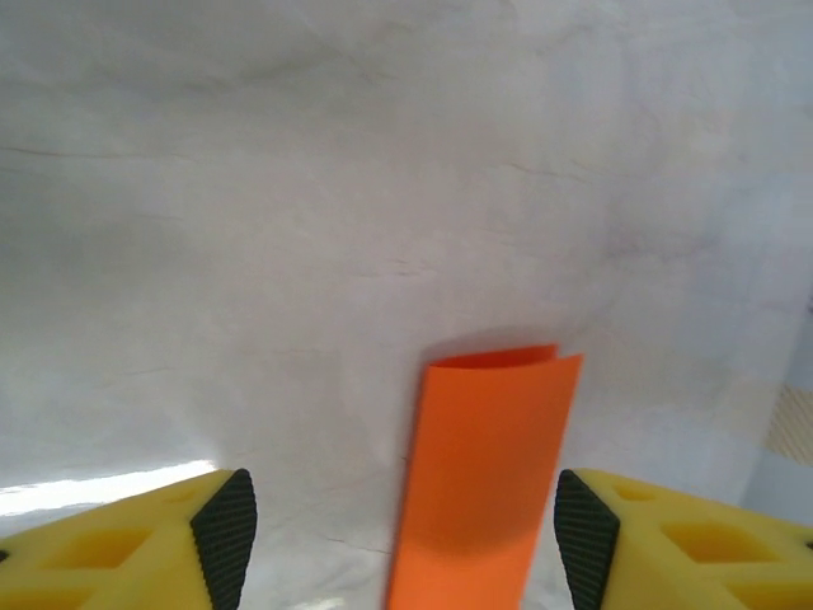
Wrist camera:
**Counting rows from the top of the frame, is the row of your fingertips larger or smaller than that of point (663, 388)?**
Larger.

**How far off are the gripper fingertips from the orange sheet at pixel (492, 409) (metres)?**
0.135 m.

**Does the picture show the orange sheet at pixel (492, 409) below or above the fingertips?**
Above.

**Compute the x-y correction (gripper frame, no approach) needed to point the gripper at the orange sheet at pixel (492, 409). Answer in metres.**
Right by 0.041 m; down by 0.066 m.

